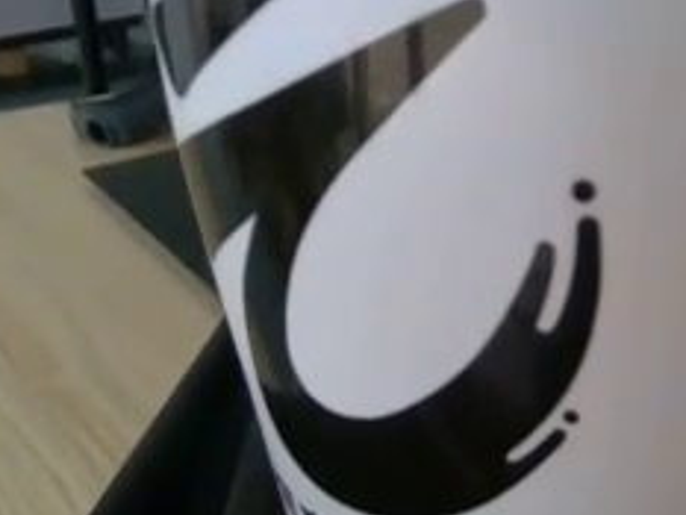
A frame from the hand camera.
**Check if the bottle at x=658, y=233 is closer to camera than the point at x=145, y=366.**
Yes

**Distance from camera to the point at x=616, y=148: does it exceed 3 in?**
No

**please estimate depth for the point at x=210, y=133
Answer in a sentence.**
The point at x=210, y=133 has a depth from the camera of 0.072 m.

